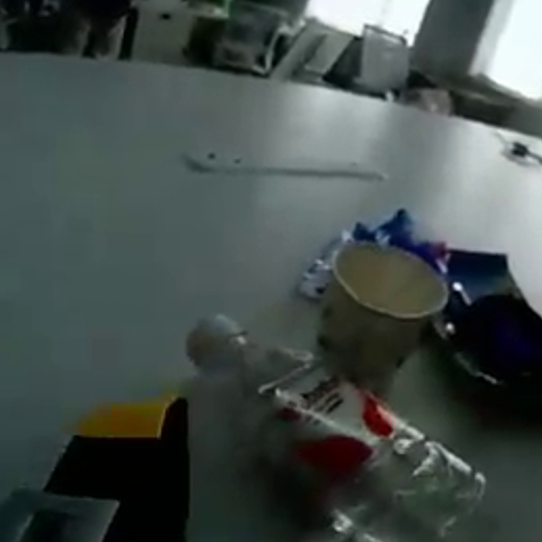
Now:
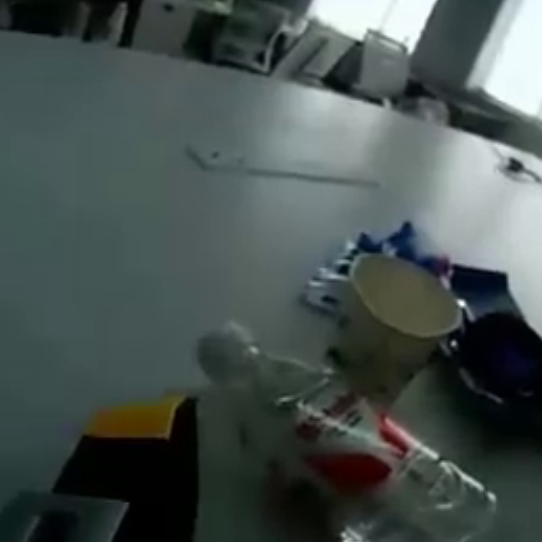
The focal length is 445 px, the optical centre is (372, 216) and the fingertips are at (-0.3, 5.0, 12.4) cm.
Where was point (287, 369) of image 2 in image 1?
[277, 357]
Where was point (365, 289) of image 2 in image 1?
[346, 277]
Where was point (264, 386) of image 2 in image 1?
[250, 375]
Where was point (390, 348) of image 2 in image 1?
[376, 332]
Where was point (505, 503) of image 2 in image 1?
[498, 483]
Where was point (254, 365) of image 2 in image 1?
[241, 354]
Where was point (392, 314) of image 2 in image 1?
[375, 299]
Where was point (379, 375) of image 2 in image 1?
[368, 359]
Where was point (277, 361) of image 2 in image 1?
[268, 351]
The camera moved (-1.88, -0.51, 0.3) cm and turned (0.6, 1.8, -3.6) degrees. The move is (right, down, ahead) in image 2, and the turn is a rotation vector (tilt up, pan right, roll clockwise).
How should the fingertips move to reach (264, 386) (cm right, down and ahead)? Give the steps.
Match in image 1: (250, 375)
Lens distortion: significant, but it mostly cancels in the depth
With the camera's turn undone = (250, 375) rotated by (-0.6, -1.8, 3.6) degrees = (224, 373)
Disparity in x = 224 - 264 = -40 px
Pixels from centre = 224 - 372 = -148 px
Depth = (focal length · move right - pixels from centre · move ahead) / disparity = (445 · (-1.88) - (-148) · 0.3) / (-40) = (-836.6 - (-44.4)) / (-40) = -792.2 / (-40) = 19.8 cm
Right of the camera ≈ -5.2 cm
Down from the camera ≈ 8.1 cm
Offset = (right, down, depth) - fingertips = (-5.2, 8.1, 19.8) - (-0.3, 5.0, 12.4) = (-4.9, 3.1, 7.4) cm
Between the fingers? no
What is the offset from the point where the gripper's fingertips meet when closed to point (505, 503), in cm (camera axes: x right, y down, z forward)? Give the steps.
Match in image 1: (498, 483)
Lens distortion: too large to triangulate
Depth by eye ≈ 21.8 cm
Right of the camera ≈ 8.0 cm
Down from the camera ≈ 17.2 cm
Offset = (right, down, depth) - fingertips = (8.0, 17.2, 21.8) - (-0.3, 5.0, 12.4) = (8.3, 12.2, 9.4) cm
Between the fingers? no
